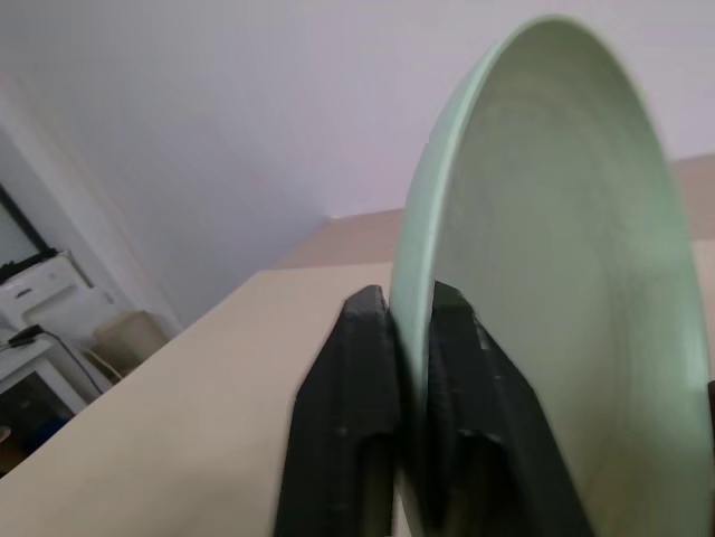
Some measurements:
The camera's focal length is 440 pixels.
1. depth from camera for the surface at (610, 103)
It's roughly 16 cm from the lens.
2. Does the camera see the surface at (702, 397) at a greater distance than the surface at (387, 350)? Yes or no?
yes
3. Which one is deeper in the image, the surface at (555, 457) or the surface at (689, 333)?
The surface at (689, 333), by depth.
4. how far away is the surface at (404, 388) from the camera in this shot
Maybe 7 cm.
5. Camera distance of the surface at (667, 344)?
Its depth is about 19 cm.
